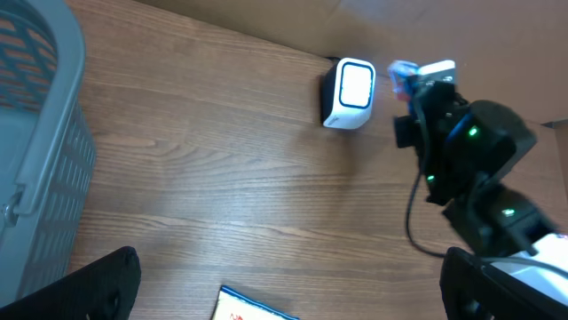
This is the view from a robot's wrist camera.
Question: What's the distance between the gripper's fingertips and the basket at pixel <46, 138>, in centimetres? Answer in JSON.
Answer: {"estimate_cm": 20.5}

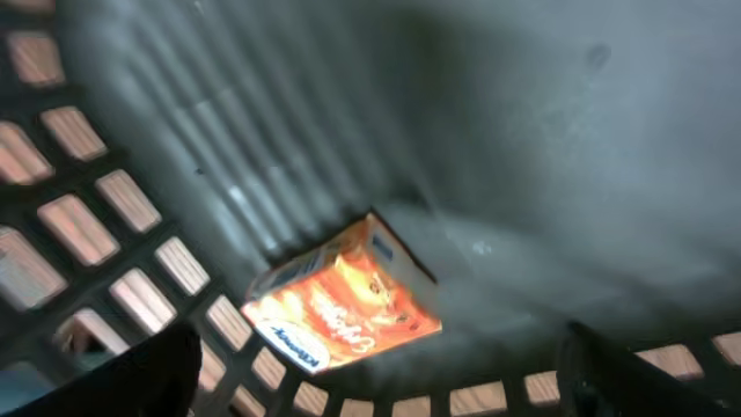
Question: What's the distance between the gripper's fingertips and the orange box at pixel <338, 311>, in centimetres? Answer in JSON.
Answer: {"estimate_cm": 6.2}

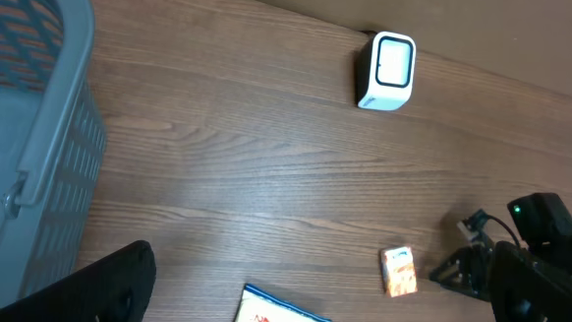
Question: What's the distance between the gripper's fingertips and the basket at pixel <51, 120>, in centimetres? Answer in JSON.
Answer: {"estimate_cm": 20.5}

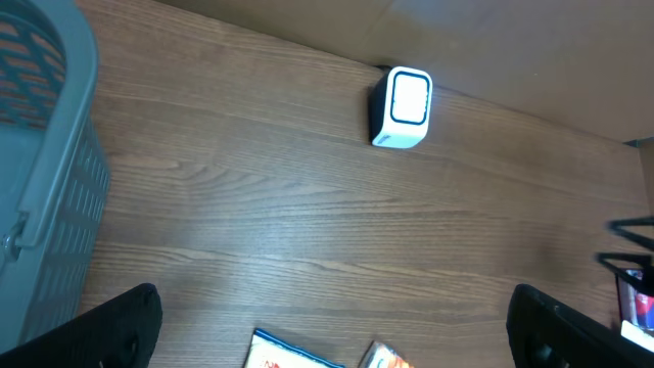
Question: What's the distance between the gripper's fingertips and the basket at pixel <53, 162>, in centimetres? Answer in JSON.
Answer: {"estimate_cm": 20.4}

